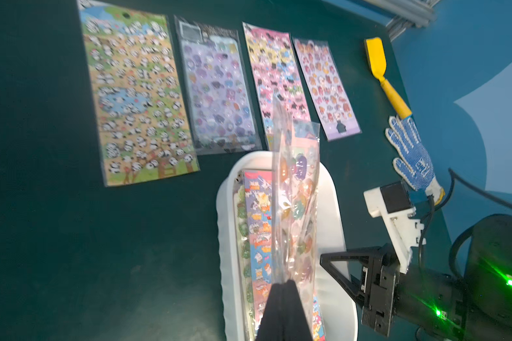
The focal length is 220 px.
Q: Please report the distance between the lens and the panda sheet located at 133,93.
A: 26.7 cm.
Q: How far would I have to move to get from the free table located at 26,103 to the panda sheet located at 133,93 in a straight line?
A: 9.2 cm.
Q: What's the span of the panda sheet located at 133,93 along its longest direction?
A: 21.6 cm.
